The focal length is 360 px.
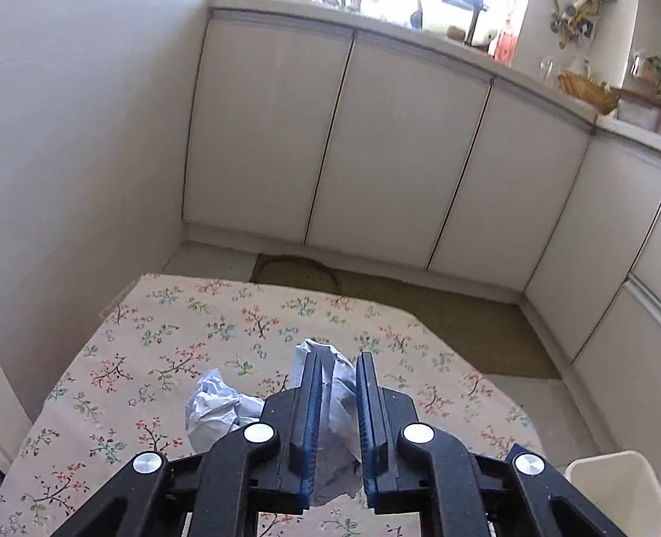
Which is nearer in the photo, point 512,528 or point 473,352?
point 512,528

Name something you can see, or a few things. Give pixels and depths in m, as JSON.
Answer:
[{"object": "floral tablecloth", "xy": [166, 362], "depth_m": 0.384}, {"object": "crumpled white paper ball", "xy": [216, 409], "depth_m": 0.116}]

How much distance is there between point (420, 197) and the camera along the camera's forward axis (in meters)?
1.023

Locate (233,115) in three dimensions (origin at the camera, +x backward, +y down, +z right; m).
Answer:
(-0.907, -0.420, -0.269)

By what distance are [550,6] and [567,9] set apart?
8.2cm

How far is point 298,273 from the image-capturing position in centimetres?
111.0

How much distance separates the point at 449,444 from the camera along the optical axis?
6.9 centimetres

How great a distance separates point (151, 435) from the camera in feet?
0.989

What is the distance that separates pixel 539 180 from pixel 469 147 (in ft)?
0.883

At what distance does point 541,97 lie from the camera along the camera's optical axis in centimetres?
84.5

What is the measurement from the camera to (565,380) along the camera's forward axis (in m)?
0.904

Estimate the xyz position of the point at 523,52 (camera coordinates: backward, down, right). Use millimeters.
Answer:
(-1217, -967, 846)

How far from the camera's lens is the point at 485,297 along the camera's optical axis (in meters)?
1.219

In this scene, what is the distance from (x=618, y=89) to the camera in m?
0.690

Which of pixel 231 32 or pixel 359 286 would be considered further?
pixel 359 286

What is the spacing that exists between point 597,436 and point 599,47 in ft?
5.360

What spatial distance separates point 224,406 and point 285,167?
0.933 meters

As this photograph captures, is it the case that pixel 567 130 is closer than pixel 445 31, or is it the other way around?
pixel 567 130
